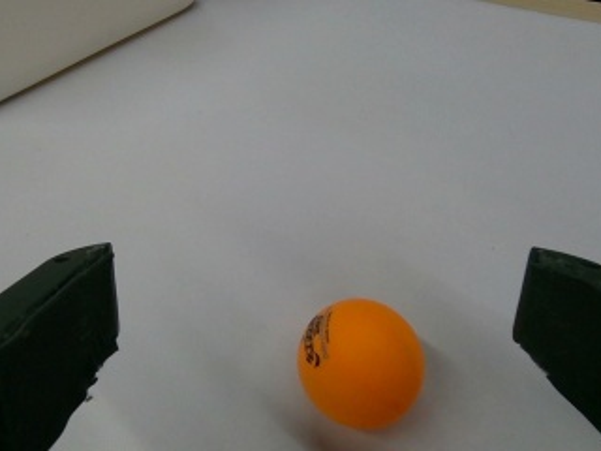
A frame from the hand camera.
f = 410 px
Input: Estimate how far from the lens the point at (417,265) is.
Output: Approx. 17.9 centimeters.
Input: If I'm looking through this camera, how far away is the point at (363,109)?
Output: Approx. 25.3 centimeters.
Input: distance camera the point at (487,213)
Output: Approx. 19.7 centimeters.
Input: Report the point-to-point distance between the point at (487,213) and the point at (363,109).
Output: Approx. 9.9 centimeters.
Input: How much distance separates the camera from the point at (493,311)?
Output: Approx. 16.4 centimeters.
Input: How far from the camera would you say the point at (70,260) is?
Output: Approx. 6.6 centimeters.
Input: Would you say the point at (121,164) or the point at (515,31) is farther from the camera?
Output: The point at (515,31).
